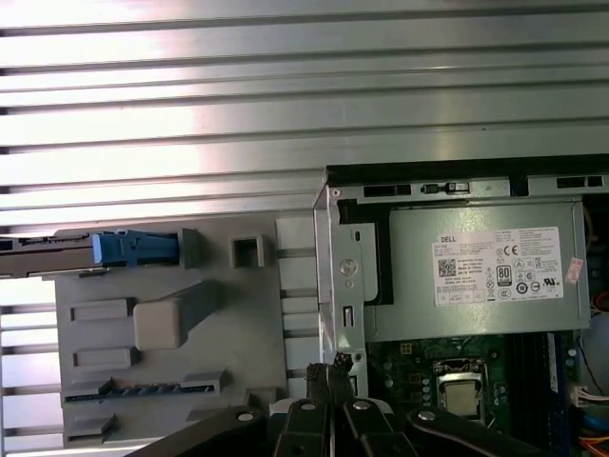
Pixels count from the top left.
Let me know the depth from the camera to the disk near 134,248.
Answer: 248 millimetres
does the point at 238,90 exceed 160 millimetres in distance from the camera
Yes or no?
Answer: Yes
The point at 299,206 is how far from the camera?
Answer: 377 millimetres
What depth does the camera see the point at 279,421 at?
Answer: 110 millimetres
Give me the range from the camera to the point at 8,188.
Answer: 374 millimetres
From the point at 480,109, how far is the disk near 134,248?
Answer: 351 millimetres
